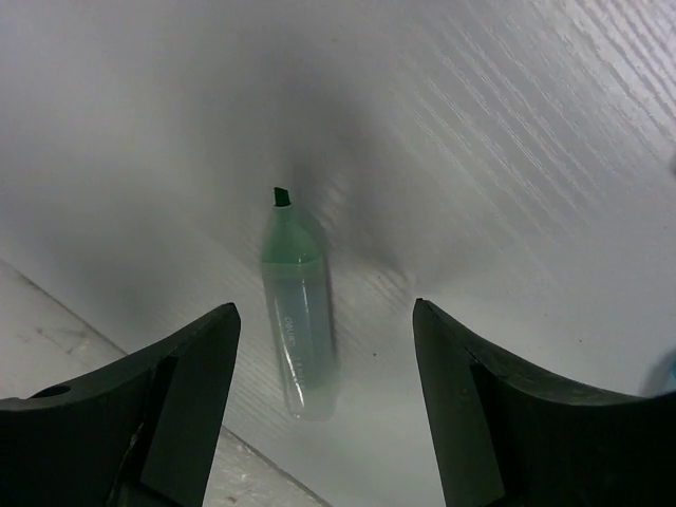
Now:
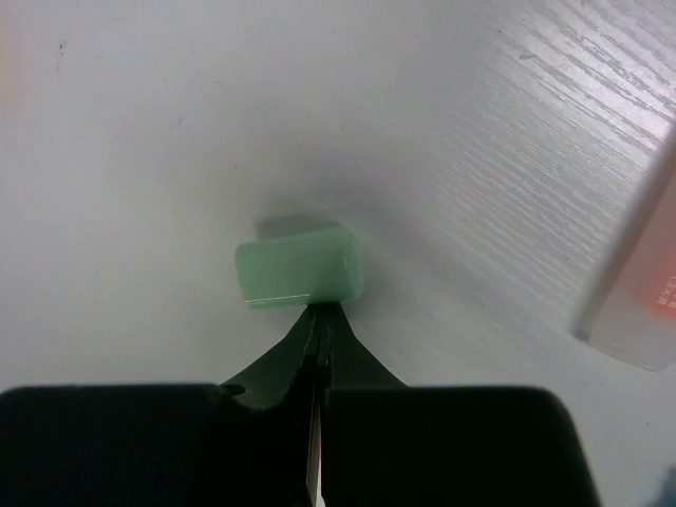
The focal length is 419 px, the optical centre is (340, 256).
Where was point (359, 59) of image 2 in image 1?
out of view
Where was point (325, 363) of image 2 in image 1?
on the gripper
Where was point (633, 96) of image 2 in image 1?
out of view
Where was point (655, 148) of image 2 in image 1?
out of view
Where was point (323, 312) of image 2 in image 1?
on the gripper
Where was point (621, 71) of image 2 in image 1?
out of view
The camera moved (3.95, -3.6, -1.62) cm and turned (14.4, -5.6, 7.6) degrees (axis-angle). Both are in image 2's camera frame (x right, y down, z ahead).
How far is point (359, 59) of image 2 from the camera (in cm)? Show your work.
In image 1: out of view, so can't triangulate
Depth by eye ≈ 12.5 cm
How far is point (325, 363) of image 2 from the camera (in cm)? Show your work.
In image 1: it moves with the camera, so can't triangulate
Depth by eye ≈ 8.9 cm
